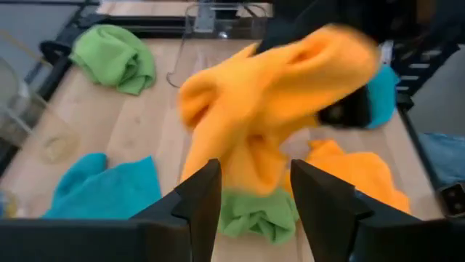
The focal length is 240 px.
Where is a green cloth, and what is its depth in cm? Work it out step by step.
Pixel: (113, 57)
Edge pixels: (87, 31), (144, 88)
Apparent span = sqrt((144 - 87)^2 + (88 - 31)^2) = 81 px
Real span ≈ 16.4 cm
Distance from the camera = focal length * real span / apparent span = 240 * 16.4 / 81 = 48.6 cm
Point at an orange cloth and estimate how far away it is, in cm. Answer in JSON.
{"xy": [314, 73], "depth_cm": 15.7}
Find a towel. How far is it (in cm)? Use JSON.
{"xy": [100, 193], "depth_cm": 33.2}
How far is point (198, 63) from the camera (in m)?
0.563
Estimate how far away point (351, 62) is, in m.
0.155
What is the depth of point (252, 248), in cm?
33.4
